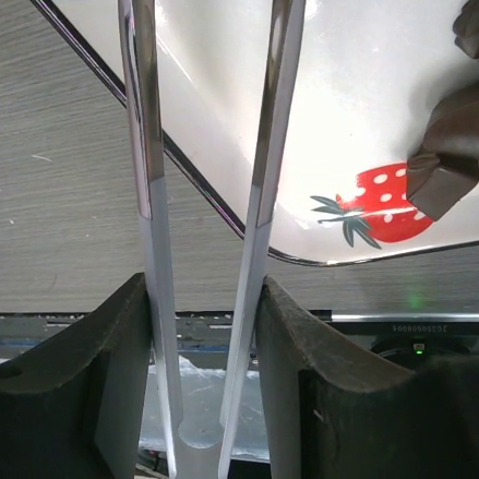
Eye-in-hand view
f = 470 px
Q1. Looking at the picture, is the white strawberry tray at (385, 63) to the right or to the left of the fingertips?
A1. Right

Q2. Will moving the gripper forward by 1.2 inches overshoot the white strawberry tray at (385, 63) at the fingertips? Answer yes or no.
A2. No

